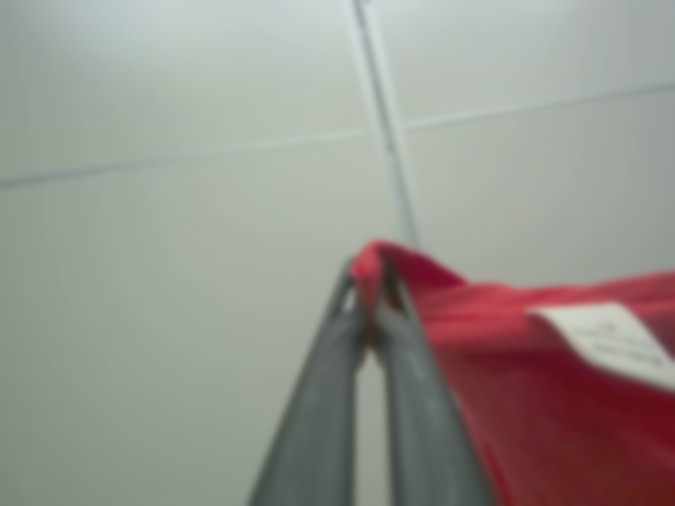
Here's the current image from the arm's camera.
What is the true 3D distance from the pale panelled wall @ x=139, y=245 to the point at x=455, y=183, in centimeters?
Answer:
Around 53.7 centimeters
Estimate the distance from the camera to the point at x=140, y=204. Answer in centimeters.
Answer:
Around 60.1 centimeters
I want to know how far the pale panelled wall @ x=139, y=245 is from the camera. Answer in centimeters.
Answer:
Around 58.7 centimeters
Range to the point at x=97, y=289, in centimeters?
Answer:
Around 57.4 centimeters
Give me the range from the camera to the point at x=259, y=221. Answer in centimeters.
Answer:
Around 58.8 centimeters
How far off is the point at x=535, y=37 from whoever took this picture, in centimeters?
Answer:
Around 62.3 centimeters
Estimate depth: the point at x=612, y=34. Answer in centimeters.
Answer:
Around 61.0 centimeters
